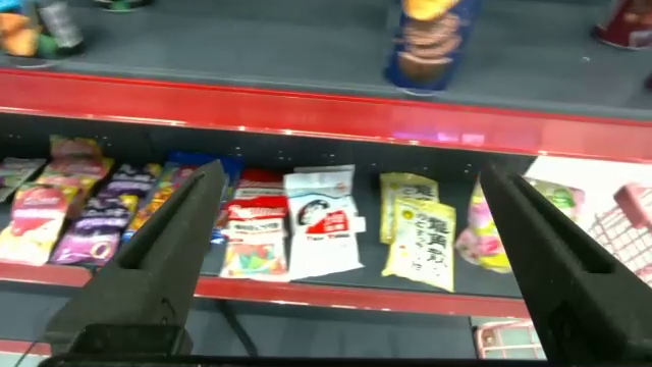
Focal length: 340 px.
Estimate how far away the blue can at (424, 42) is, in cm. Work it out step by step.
Actual size ≈ 5.8 cm
Edge pixels: (395, 35), (462, 51)
Size in the image = √((462 - 395)² + (51 - 35)²) = 69 px
Distance = focal length · actual size / size in the image = 340 · 5.8 / 69 = 28.6 cm
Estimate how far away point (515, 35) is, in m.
0.423
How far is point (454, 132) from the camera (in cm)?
31.4
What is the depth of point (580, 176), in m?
0.572
